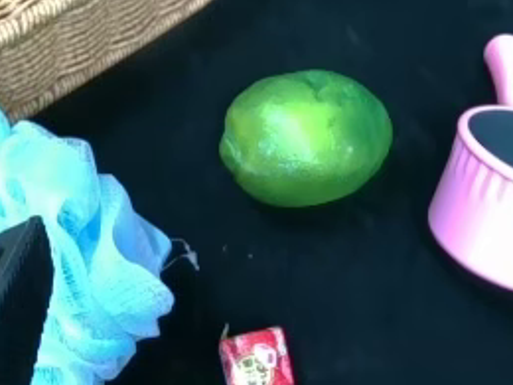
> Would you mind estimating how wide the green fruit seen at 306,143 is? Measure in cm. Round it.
8 cm
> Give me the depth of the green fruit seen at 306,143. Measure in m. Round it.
0.28 m
